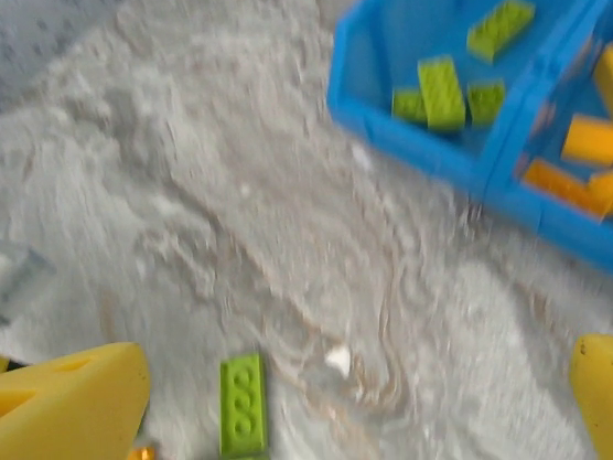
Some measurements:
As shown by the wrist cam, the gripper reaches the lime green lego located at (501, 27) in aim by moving up.
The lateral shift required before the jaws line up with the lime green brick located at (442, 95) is 7.7 centimeters to the right.
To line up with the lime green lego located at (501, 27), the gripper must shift right.
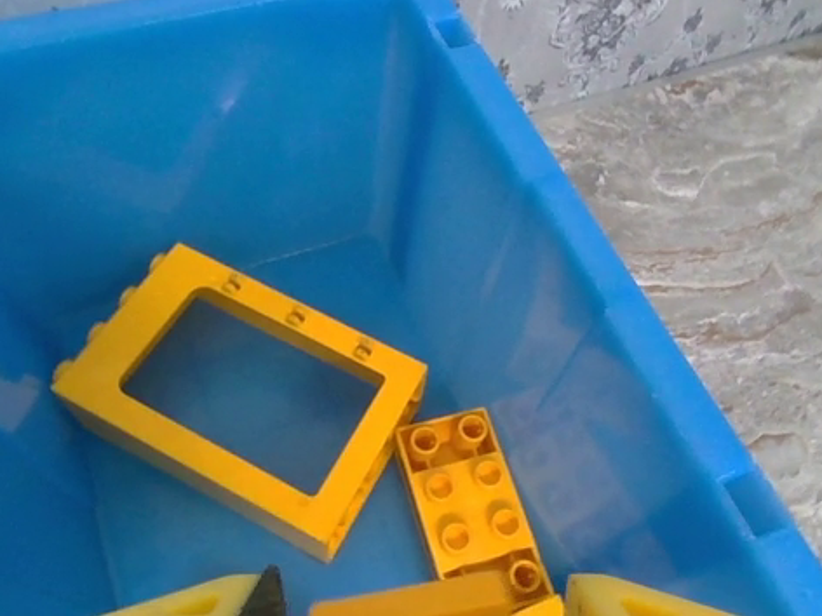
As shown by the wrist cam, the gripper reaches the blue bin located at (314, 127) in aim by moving up.
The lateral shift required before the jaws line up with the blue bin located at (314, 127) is 3.4 centimeters to the left.
